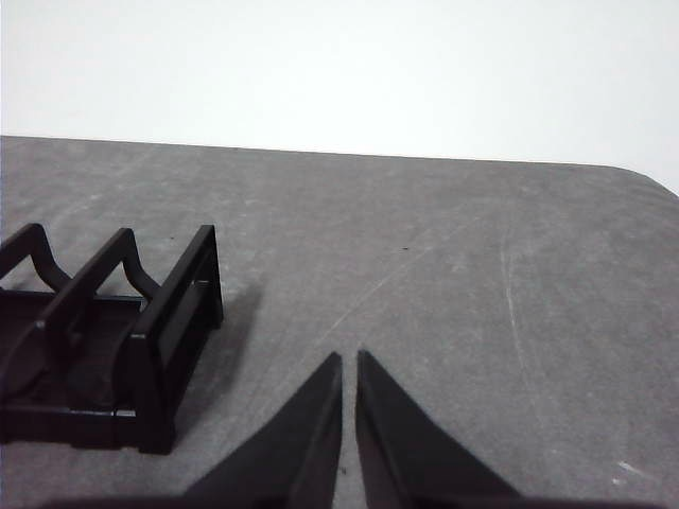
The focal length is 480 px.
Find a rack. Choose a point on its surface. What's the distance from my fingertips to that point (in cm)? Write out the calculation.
Where the fingertips would meet: at (351, 367), depth ≈ 12.3 cm
Rack: at (117, 349), depth ≈ 28.4 cm
Forward = object depth - fingertip depth = 28.4 - 12.3 = 16.1 cm
Right of the fingertips ≈ -13.7 cm
Down from the fingertips ≈ 2.8 cm
Straight-line distance = √(forward² + right² + down²) = √(16.1² + (-13.7)² + 2.8²) = 21.3 cm
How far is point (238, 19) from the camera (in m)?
0.642
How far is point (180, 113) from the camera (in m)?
0.701
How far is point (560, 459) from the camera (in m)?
0.265
